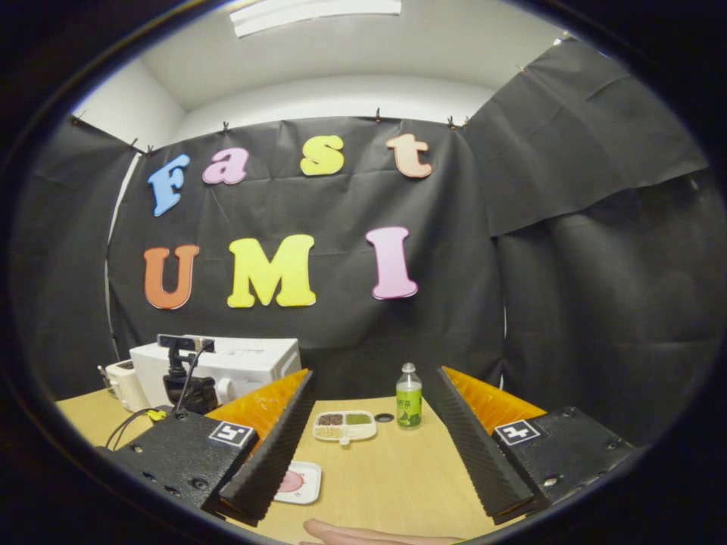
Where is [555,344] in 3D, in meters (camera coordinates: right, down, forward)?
(0.628, 0.262, 0.572)

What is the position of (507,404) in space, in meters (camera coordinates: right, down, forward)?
(0.069, 0.071, 0.084)

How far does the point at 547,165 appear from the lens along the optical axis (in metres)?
0.541

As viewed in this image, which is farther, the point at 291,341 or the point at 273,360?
the point at 291,341

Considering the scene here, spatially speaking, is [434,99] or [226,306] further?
[434,99]

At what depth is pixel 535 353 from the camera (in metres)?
0.663

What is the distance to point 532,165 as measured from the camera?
609mm

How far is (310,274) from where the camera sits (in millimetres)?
884

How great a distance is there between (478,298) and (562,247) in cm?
41.9

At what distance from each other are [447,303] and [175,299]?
1.117 m

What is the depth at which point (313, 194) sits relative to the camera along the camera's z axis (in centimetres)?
92.6

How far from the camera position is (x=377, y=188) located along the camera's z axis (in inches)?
36.54

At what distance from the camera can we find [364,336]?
0.853m

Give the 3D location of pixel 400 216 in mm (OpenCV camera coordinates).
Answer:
(147, -249, 926)

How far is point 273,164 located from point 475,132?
967mm

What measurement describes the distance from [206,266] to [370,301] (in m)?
0.678

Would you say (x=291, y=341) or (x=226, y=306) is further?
(x=226, y=306)

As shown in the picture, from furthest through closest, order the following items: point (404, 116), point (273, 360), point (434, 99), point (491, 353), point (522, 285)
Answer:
point (434, 99), point (404, 116), point (491, 353), point (522, 285), point (273, 360)

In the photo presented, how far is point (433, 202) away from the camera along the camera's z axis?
0.922m

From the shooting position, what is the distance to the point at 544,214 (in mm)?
611

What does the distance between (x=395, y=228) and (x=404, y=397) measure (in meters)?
0.676

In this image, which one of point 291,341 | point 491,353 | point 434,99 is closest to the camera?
point 291,341

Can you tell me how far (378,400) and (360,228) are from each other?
707mm
